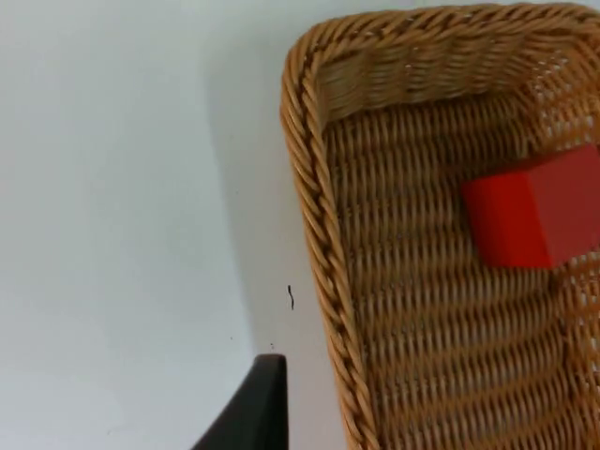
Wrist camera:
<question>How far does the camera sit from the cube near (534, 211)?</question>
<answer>273 mm</answer>
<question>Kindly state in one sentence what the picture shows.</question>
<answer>The picture shows a red block inside a brown woven basket on a pale surface.</answer>
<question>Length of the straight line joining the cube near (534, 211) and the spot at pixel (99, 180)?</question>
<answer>210 mm</answer>
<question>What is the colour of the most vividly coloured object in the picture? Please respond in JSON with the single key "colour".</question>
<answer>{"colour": "red"}</answer>
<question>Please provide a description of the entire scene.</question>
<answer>A brown woven basket containing a red block rests on a plain, pale surface. The surface bears a few small dark marks, and a dark shape, probably part of the gripper, is visible at the bottom edge of the picture.</answer>
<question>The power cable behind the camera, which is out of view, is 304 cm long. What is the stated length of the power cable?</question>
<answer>304 cm</answer>
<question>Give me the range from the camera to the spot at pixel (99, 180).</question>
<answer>285 mm</answer>
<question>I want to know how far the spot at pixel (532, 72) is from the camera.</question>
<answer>323 mm</answer>
